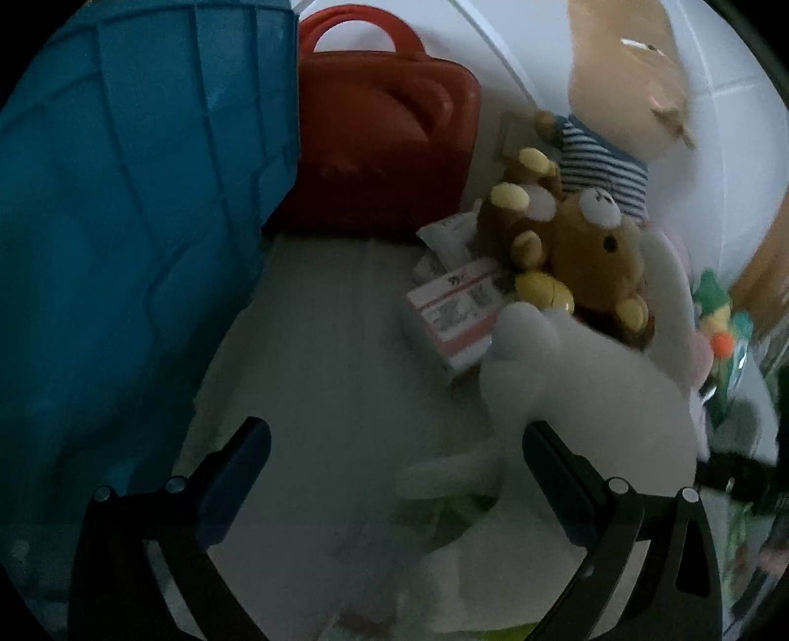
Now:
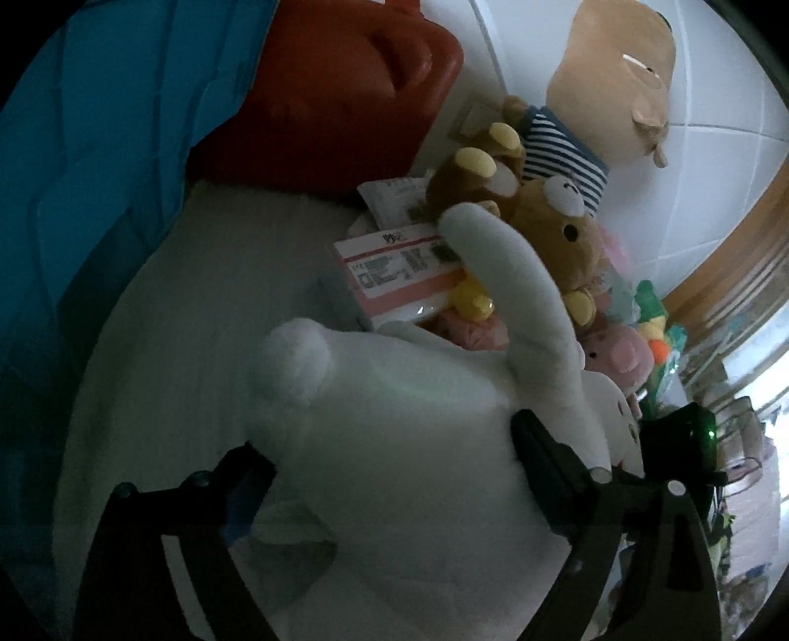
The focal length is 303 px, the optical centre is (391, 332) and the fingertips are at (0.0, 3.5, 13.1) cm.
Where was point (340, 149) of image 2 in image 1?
[393, 196]
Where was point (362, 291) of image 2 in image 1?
[438, 336]
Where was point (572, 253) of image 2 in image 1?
[615, 264]
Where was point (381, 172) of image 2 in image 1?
[435, 210]
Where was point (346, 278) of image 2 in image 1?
[423, 326]
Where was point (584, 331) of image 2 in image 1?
[640, 336]
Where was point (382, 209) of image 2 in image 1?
[443, 247]
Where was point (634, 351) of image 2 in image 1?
[692, 352]
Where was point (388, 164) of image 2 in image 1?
[440, 201]
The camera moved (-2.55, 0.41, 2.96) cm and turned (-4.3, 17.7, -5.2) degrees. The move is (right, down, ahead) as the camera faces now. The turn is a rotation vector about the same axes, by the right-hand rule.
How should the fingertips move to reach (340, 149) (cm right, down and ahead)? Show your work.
In image 1: (393, 196)
Lens distortion: too large to triangulate
Depth by eye ≈ 24.9 cm
Right of the camera ≈ -4.9 cm
Down from the camera ≈ -17.5 cm
Offset = (right, down, depth) - fingertips = (-4.9, -17.5, 24.9) - (0.0, 3.5, 13.1) = (-4.9, -21.0, 11.8) cm
Between the fingers? no
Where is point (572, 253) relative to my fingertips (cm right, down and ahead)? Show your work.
In image 1: (615, 264)
Lens distortion: too large to triangulate
Depth by eye ≈ 20.0 cm
Right of the camera ≈ 14.1 cm
Down from the camera ≈ -6.2 cm
Offset = (right, down, depth) - fingertips = (14.1, -6.2, 20.0) - (0.0, 3.5, 13.1) = (14.1, -9.7, 6.9) cm
Between the fingers? no
